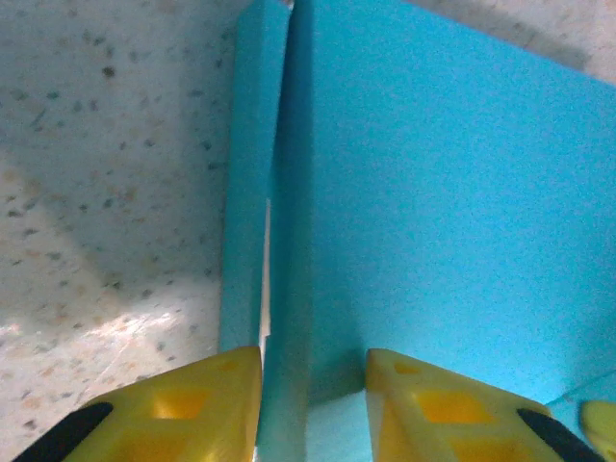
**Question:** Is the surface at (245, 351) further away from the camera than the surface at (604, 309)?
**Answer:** Nope.

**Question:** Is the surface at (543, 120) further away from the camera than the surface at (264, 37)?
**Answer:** Yep.

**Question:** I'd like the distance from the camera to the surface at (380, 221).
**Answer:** 3.8 in.

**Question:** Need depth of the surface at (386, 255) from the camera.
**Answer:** 3.9 in.

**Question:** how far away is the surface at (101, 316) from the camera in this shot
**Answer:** 3.9 in.

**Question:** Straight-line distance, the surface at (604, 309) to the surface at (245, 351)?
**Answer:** 6.8 in.

